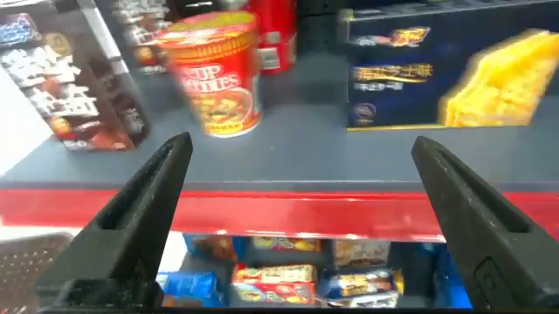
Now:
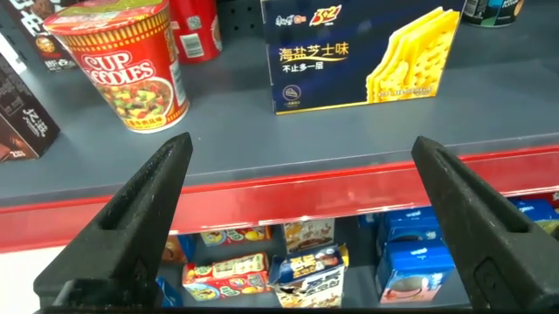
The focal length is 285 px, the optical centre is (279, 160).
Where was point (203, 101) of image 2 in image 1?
[276, 111]
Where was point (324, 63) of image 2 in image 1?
[404, 84]
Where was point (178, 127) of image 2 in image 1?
[251, 134]
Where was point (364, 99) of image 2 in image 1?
[442, 123]
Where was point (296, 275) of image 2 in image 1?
[346, 293]
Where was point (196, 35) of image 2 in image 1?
[274, 49]
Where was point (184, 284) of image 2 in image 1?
[234, 283]
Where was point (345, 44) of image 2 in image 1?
[429, 67]
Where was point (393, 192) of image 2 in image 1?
hidden
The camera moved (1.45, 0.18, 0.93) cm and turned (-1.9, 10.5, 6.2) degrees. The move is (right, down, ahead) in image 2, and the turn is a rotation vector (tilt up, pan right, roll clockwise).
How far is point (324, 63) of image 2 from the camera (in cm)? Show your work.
Same point in image 1: (404, 84)
Lens distortion: small
Without the rotation = (404, 84) rotated by (1.9, -10.5, -6.2) degrees = (338, 69)
Parallax in x = 338 - 324 = 14 px
Pixels from centre = 338 - 279 = 59 px
Depth = (focal length * move right - pixels from centre * move ahead) / parallax = (285 * 1.45 - 59 * 0.93) / 14 = (413.25 - 54.87) / 14 = 358.38 / 14 = 25.6 cm
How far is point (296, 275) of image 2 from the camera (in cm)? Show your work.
Same point in image 1: (346, 293)
Lens distortion: small
Without the rotation = (346, 293) rotated by (1.9, -10.5, -6.2) degrees = (305, 273)
Parallax in x = 305 - 296 = 9 px, too small to triangulate
Estimated depth ~ 43.5 cm
